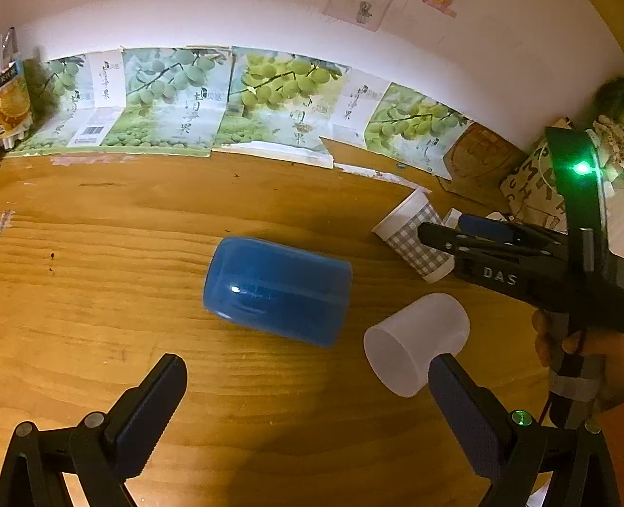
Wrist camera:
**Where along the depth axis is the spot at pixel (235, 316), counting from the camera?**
Its depth is about 0.197m.

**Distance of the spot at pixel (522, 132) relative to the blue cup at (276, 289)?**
Just about 0.508m.

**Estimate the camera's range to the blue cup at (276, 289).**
0.197m from the camera.

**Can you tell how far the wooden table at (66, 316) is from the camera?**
The depth is 0.183m.

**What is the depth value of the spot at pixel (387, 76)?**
Depth: 0.337m.

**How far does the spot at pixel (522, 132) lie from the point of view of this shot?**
Roughly 0.393m.

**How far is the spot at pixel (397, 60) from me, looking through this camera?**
0.316m.

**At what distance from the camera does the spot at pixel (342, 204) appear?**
Roughly 0.335m from the viewpoint.

